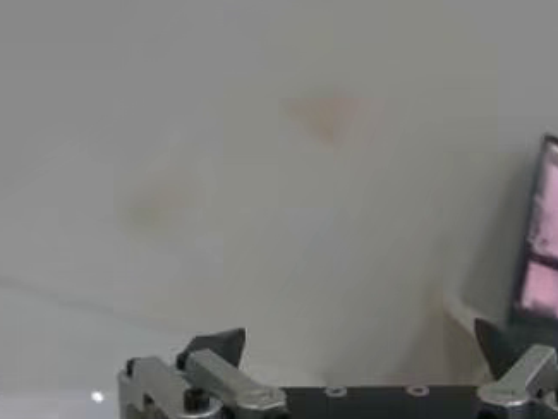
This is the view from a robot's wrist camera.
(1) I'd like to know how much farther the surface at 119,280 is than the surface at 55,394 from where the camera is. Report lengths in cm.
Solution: 23.0 centimeters
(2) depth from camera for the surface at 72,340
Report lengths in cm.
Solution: 62.1 centimeters
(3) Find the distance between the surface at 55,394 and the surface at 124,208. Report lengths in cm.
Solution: 26.6 centimeters
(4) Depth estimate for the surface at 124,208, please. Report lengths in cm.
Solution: 69.5 centimeters
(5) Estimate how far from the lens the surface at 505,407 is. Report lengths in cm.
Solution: 14.5 centimeters
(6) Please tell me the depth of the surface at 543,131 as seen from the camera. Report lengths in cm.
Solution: 73.7 centimeters
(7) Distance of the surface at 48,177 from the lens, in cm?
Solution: 68.2 centimeters
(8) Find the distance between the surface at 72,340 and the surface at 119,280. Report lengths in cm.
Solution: 10.3 centimeters
